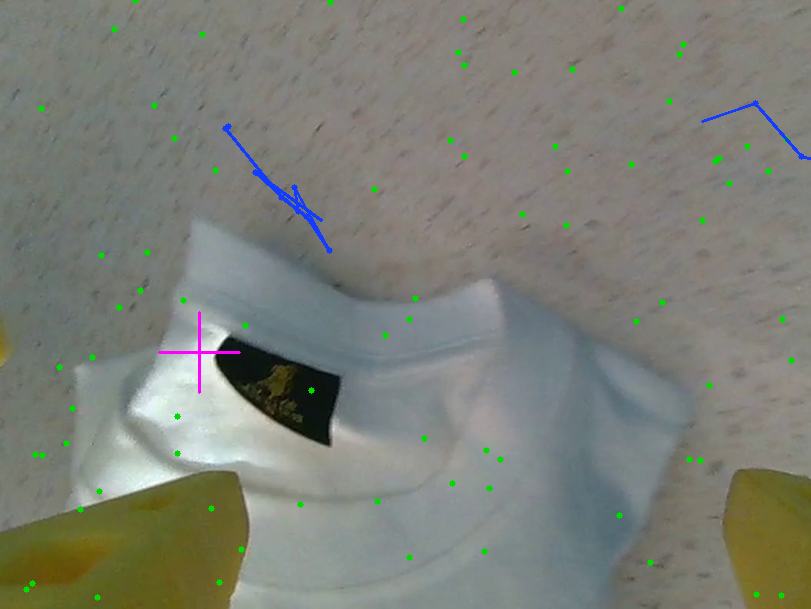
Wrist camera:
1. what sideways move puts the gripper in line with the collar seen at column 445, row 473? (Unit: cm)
1.2 centimetres left.
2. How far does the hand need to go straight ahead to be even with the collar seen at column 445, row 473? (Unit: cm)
7.9 centimetres or so.
